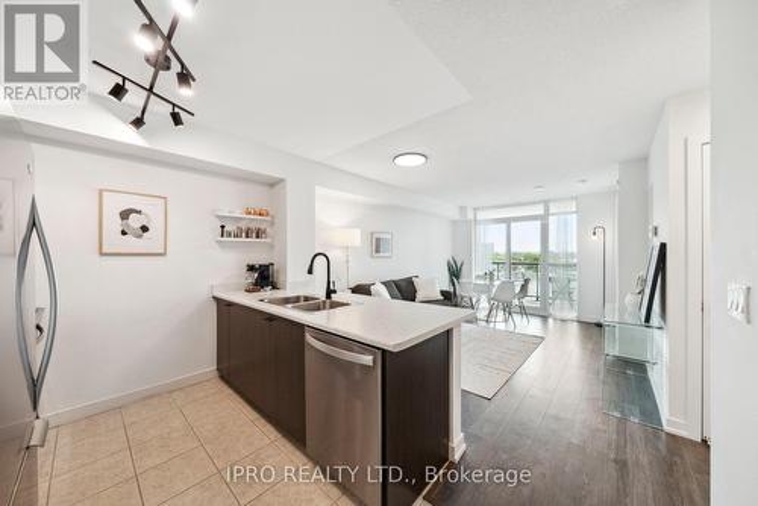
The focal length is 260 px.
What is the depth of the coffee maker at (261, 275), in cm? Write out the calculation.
Edges: (246, 271), (274, 271)
Real size ≈ 31.4 cm
Size in pixels = 274 − 246 = 28 px
Distance = focal length × real size ÷ size in pixels = 260 × 31.4 ÷ 28 = 291.6 cm
